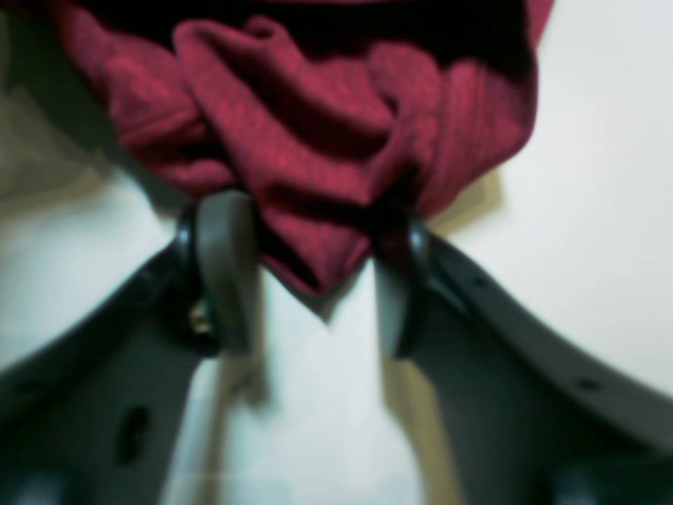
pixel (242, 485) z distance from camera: 11.9 centimeters.
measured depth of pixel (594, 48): 12.2 centimeters.
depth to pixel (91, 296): 12.0 centimeters.
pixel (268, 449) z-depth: 11.9 centimeters.
